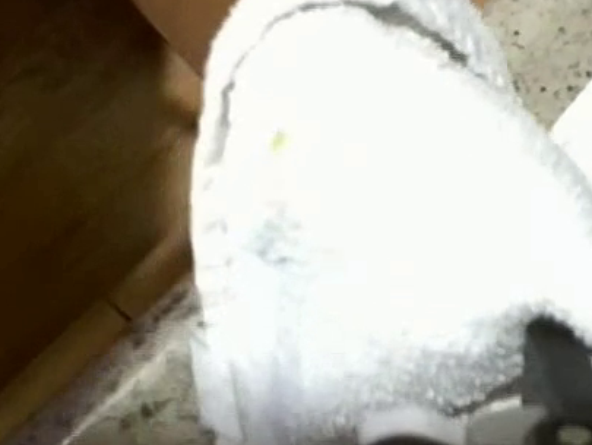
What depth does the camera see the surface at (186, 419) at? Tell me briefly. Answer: The surface at (186, 419) sits 32.6 cm from the camera.
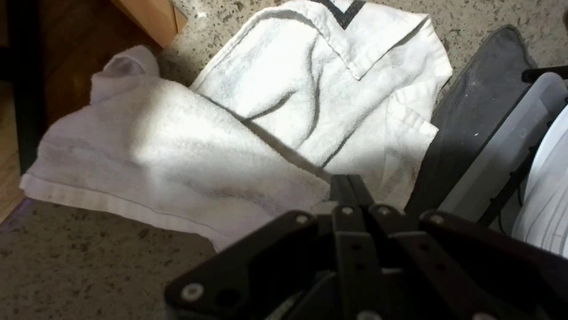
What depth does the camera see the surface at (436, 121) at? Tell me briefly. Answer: The surface at (436, 121) sits 38.5 cm from the camera.
